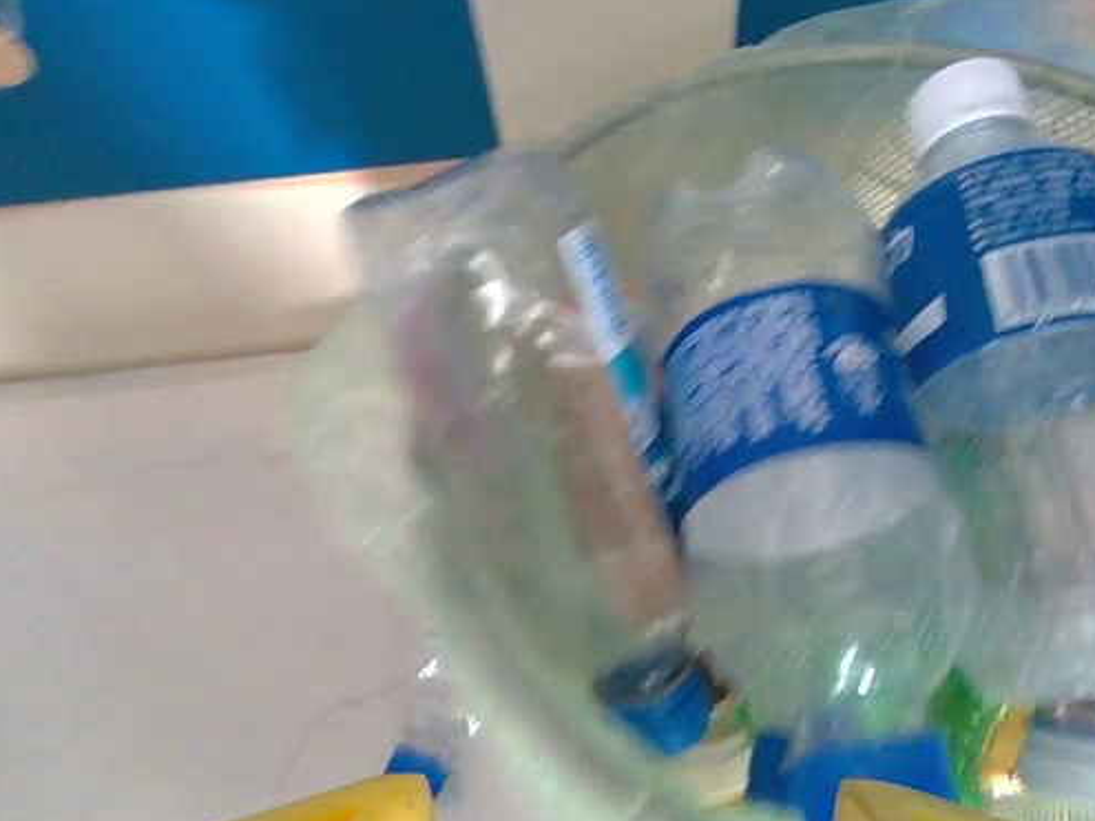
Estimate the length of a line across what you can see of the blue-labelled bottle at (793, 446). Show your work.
Physical size ≈ 5.1 cm
Edge pixels: (676, 464), (917, 429)
Size in pixels = √((917 - 676)² + (464 - 429)²) = 244 px
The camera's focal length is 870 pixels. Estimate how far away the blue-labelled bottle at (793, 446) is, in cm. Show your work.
Depth = focal length × physical size / size in pixels = 870 × 5.1 / 244 = 18.2 cm
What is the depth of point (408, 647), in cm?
49.0
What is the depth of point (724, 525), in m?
0.180
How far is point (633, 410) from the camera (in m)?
0.199
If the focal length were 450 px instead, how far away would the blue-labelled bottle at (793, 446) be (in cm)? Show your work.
Depth = focal length × physical size / size in pixels = 450 × 5.1 / 244 = 9.4 cm
